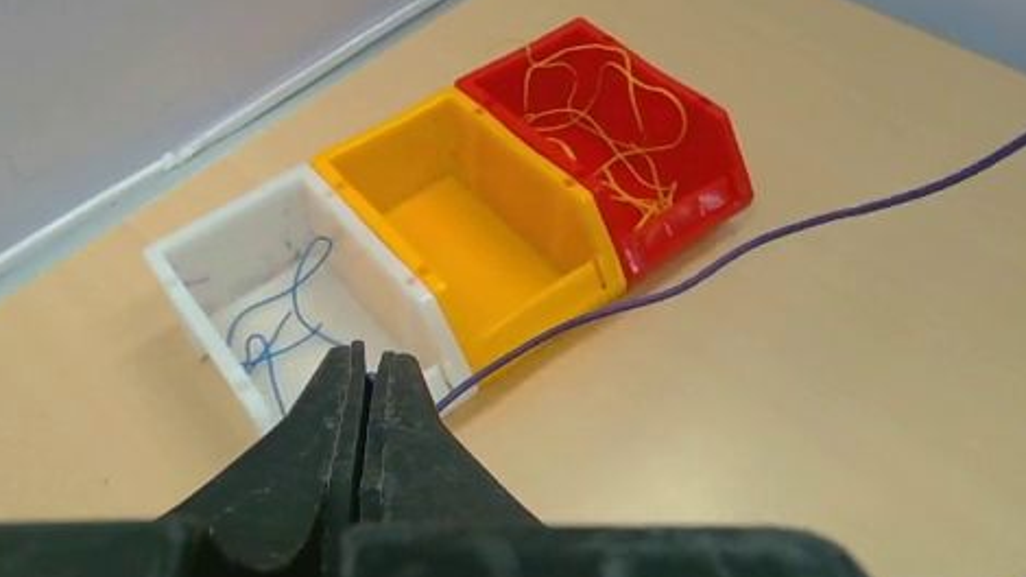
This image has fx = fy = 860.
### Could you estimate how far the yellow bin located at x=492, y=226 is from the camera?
Roughly 61.0 centimeters.

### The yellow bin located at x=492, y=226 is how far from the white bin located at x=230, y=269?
Roughly 18.6 centimeters.

